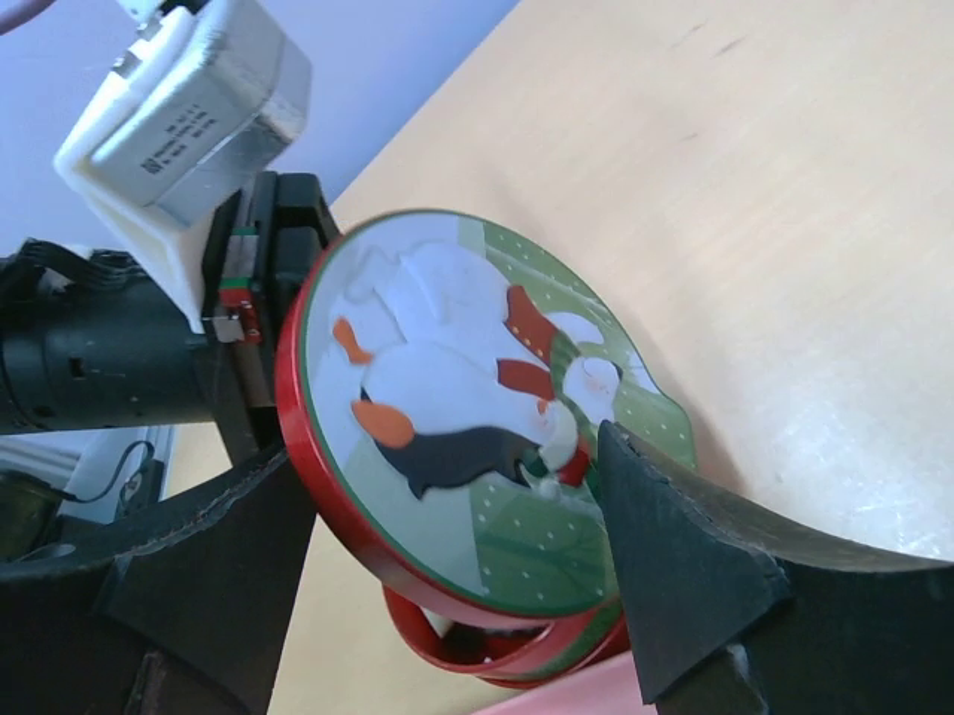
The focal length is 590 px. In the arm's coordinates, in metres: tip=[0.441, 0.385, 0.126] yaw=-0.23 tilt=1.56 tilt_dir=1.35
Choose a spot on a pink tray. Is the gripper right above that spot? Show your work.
Pink tray: pixel (604, 688)
Where the gripper would land: (631, 547)
Offset right in the image ≈ -0.015 m
Offset up in the image ≈ -0.044 m
Image right, in the arm's axes = (cos(yaw), sin(yaw)) = (cos(-0.23), sin(-0.23)) = (0.974, -0.228)
Image up, in the arm's axes = (-sin(yaw), cos(yaw)) = (0.228, 0.974)
Move = offset right × image right + offset up × image up = -0.015 × (0.974, -0.228) + (-0.044) × (0.228, 0.974) = (-0.025, -0.039) m
New position = tip + move = (0.441, 0.385) + (-0.025, -0.039) = (0.416, 0.346) m
Length of the move = √((-0.025)² + (-0.039)²) = 0.046 m
Lined up (within 0.02 m)? 0.046 ≥ 0.02, so no
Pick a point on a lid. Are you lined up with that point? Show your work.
Lid: pixel (455, 368)
Where the gripper would land: (631, 547)
Offset right in the image ≈ 0.010 m (measured parallel to the ground, though from here the point appears left of the landing spot)
Offset up in the image ≈ 0.009 m
Image right, in the arm's axes = (cos(yaw), sin(yaw)) = (cos(-0.23), sin(-0.23)) = (0.974, -0.228)
Image up, in the arm's axes = (-sin(yaw), cos(yaw)) = (0.228, 0.974)
Move = offset right × image right + offset up × image up = 0.010 × (0.974, -0.228) + 0.009 × (0.228, 0.974) = (0.012, 0.006) m
New position = tip + move = (0.441, 0.385) + (0.012, 0.006) = (0.453, 0.391) m
Length of the move = √(0.012² + 0.006²) = 0.013 m
Lined up (within 0.02 m)? 0.013 < 0.02, so yes
